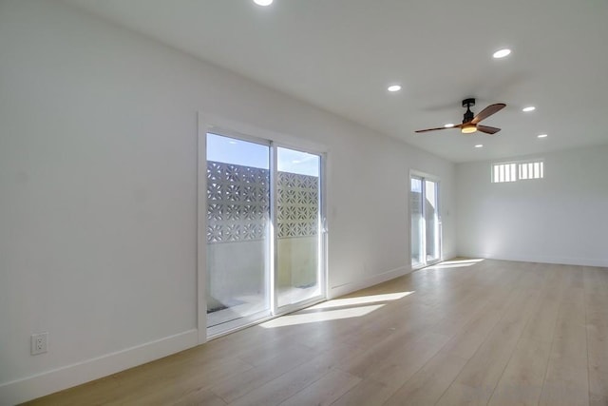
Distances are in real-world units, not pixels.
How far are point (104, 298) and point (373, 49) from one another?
3025mm

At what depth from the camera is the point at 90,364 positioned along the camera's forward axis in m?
2.18

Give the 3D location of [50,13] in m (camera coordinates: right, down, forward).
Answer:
(-1.76, -1.31, 2.08)

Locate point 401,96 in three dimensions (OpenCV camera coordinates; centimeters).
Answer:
(123, -134, 377)

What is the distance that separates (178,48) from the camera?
8.85 ft

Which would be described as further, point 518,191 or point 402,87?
point 518,191

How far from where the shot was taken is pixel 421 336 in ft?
9.84

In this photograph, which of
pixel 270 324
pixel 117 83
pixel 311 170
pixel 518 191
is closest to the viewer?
pixel 117 83

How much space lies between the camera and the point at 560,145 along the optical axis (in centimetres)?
645

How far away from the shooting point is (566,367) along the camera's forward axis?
93.3 inches

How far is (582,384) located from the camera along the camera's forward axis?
2.13 meters

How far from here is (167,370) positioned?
92.2 inches

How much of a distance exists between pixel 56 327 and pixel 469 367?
306cm

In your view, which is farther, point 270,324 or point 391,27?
point 270,324

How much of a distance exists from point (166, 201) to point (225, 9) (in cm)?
159

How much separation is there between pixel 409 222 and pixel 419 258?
1.15 metres

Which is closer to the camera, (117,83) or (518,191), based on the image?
(117,83)

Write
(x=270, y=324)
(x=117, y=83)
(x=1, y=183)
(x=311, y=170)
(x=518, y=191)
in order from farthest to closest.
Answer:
(x=518, y=191) → (x=311, y=170) → (x=270, y=324) → (x=117, y=83) → (x=1, y=183)

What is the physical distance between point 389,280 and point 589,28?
14.0ft

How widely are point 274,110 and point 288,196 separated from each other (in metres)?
1.05

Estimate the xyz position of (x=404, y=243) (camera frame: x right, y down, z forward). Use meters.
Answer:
(2.02, 0.82, 6.03)

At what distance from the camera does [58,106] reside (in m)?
2.09

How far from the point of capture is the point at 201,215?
2.83m
